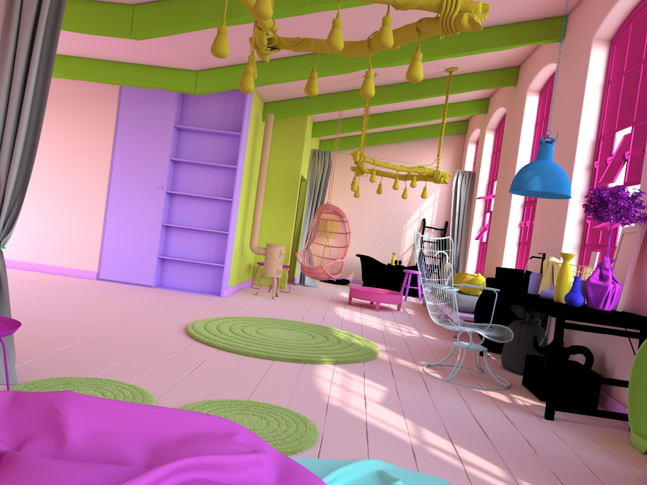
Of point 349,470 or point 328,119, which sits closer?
point 349,470

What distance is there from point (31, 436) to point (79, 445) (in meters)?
0.16

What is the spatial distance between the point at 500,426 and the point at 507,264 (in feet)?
16.4

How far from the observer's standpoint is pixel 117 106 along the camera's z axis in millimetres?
8004

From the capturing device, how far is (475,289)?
8063 millimetres

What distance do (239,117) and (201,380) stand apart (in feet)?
16.9

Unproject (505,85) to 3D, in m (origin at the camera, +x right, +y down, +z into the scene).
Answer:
(2.88, -2.59, 8.89)

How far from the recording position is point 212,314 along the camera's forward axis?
6499 millimetres

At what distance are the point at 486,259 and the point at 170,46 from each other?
19.4 feet

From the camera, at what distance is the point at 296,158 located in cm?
1005

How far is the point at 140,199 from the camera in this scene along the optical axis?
7985 millimetres

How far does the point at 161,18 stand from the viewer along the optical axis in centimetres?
507

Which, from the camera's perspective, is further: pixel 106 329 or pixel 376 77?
pixel 376 77

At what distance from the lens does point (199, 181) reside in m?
8.19

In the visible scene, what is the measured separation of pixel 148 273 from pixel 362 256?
17.1 ft

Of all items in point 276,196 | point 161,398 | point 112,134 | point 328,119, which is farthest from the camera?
point 328,119

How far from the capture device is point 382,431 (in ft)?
10.8

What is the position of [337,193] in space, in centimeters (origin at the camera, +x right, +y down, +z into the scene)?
(34, -131, 1327)

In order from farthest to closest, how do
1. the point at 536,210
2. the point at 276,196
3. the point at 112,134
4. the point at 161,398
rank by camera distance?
the point at 276,196, the point at 112,134, the point at 536,210, the point at 161,398

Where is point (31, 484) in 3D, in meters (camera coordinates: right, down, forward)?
(-0.71, 0.57, 1.36)

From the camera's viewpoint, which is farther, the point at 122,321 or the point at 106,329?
the point at 122,321

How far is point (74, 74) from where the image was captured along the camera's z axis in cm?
721

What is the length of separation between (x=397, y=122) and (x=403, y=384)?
7.48 m
